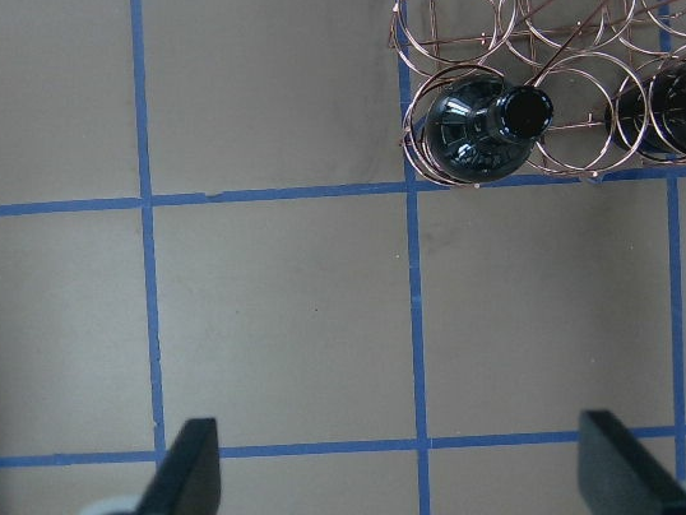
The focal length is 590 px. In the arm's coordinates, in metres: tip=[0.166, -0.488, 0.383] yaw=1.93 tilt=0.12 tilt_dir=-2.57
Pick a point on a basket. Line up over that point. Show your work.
Basket: pixel (552, 45)
Going straight down, the gripper lands at: (377, 283)
Error right in the image ≈ 0.155 m
Error up in the image ≈ 0.207 m
Image right, in the arm's axes = (cos(yaw), sin(yaw)) = (cos(1.93), sin(1.93)) = (-0.352, 0.936)
Image up, in the arm's axes = (-sin(yaw), cos(yaw)) = (-0.936, -0.352)
Move = error right * image right + error up * image up = 0.155 * (-0.352, 0.936) + 0.207 * (-0.936, -0.352) = (-0.248, 0.072) m
Goal = tip + move = (0.166, -0.488) + (-0.248, 0.072) = (-0.082, -0.416) m
Distance to move = sqrt((-0.248)^2 + 0.072^2) = 0.258 m
Lined up before moving (within 0.02 m)? 0.258 >= 0.02, so no
